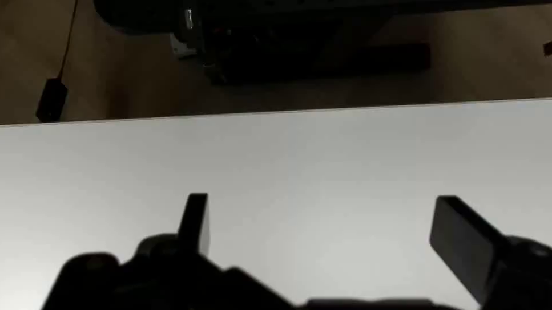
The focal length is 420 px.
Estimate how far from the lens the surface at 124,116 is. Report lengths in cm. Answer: 133.3
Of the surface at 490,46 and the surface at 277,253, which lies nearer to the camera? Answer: surface at 277,253
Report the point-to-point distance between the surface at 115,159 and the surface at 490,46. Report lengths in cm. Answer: 133.4
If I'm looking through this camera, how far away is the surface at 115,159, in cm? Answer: 44.8
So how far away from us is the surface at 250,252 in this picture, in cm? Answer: 45.7
